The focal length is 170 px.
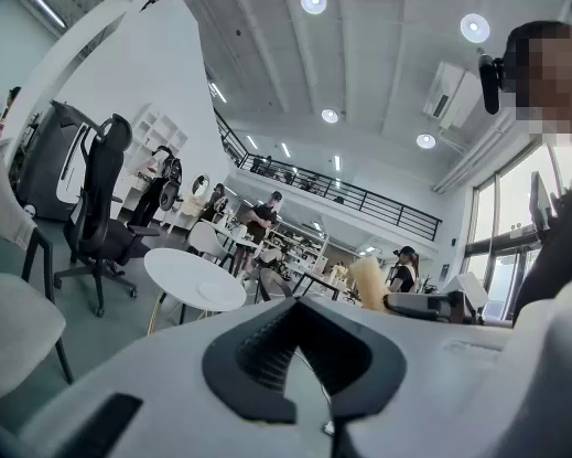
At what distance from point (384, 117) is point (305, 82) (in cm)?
249.7

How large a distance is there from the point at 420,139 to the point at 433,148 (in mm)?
899

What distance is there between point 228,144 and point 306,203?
11.570ft

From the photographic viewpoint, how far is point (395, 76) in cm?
256.6

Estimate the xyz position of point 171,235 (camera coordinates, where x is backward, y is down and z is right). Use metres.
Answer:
(-3.108, 0.162, -2.361)

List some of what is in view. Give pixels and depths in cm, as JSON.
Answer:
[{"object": "plate", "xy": [208, 291], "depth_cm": 59.3}]

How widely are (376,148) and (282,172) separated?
3227mm

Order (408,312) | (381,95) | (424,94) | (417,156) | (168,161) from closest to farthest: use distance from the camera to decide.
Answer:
(408,312), (168,161), (424,94), (381,95), (417,156)

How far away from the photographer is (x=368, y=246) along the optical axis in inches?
214.85

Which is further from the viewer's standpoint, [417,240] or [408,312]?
[417,240]

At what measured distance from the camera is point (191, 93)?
7.446 feet

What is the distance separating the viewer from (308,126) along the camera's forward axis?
499.8 cm

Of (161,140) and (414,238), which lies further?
(414,238)

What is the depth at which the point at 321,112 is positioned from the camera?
456.1 cm

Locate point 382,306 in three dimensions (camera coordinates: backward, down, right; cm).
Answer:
(-20.0, 10.8, 13.1)

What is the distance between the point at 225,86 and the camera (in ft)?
15.213

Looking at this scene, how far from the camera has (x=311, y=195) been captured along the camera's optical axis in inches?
190.90

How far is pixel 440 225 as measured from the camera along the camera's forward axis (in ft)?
13.668
